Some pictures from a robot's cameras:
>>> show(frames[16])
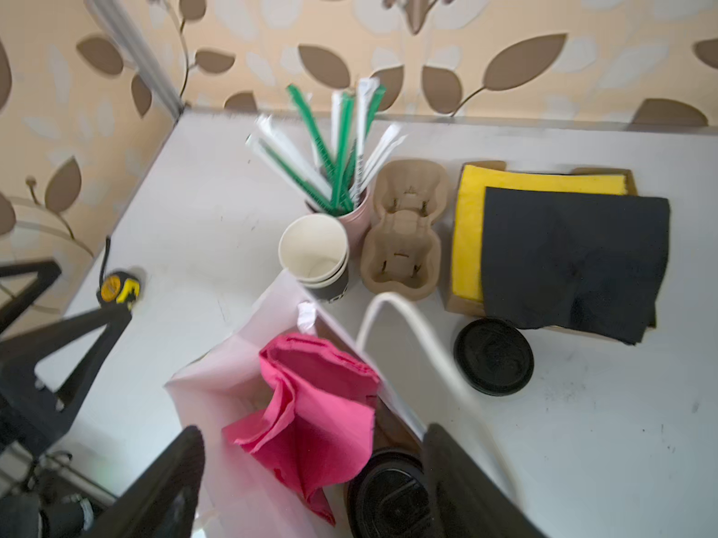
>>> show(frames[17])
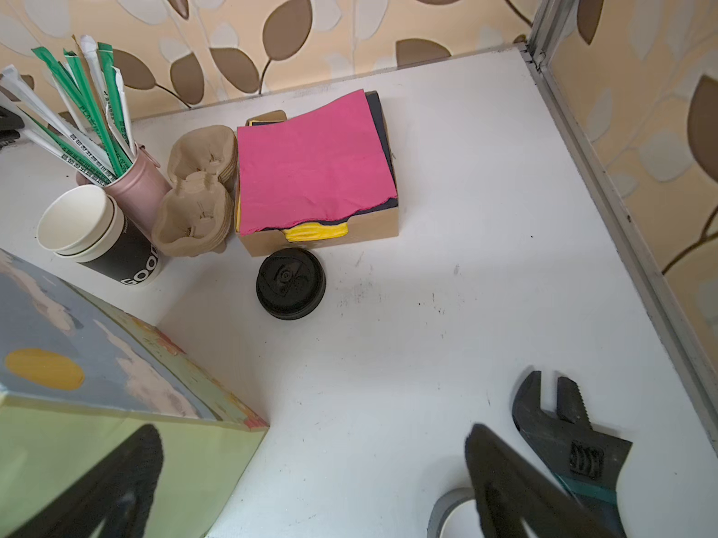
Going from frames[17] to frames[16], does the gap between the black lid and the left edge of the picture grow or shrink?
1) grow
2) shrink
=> 1
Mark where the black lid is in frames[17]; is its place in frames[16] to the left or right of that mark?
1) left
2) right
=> 2
